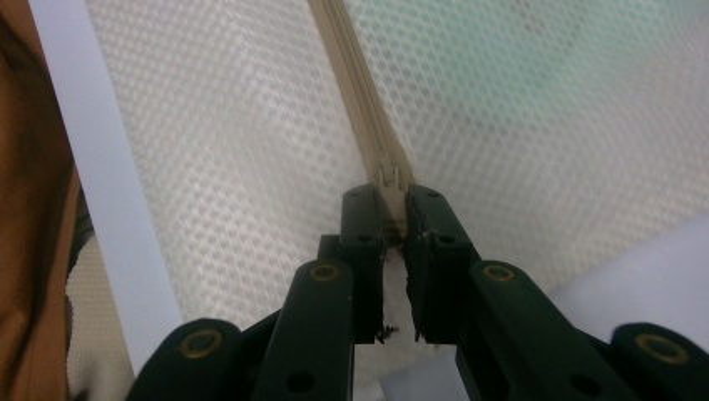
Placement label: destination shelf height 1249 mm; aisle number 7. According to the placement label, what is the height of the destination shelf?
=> The destination shelf height is 1249 mm.
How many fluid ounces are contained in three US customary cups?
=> Three US customary cups contain 24 US fluid ounces.
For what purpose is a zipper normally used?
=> A zipper is normally used to open and close an item such as a bag or garment by joining its two edges.
When you look at this picture and think about how far things are from the camera, which would you say is nearer, the spot at (686, 157) or the spot at (343, 271)?
=> the spot at (343, 271)
From this vantage point, how far off is the small cream zipper slider near (388, 176)?
=> 10.3 cm
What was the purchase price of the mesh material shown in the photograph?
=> The photograph does not show its price.
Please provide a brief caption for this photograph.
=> A black robotic gripper is positioned at the end of a beige zipper on white mesh fabric.
